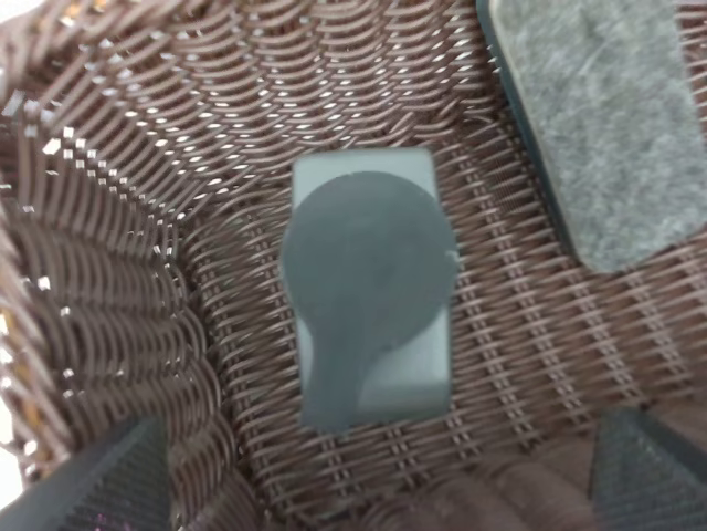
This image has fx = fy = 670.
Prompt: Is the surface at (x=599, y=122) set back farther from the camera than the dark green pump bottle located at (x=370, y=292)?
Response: yep

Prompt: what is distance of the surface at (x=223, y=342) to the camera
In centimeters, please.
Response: It's roughly 26.0 cm from the lens.

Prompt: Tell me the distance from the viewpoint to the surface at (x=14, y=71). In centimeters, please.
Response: Estimated at 18.5 cm.

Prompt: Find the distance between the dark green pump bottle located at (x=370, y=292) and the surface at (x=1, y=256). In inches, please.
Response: That's roughly 4.3 in.

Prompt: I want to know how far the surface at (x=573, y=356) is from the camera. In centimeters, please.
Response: About 25.4 cm from the camera.

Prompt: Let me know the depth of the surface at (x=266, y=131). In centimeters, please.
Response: It's 24.9 cm away.

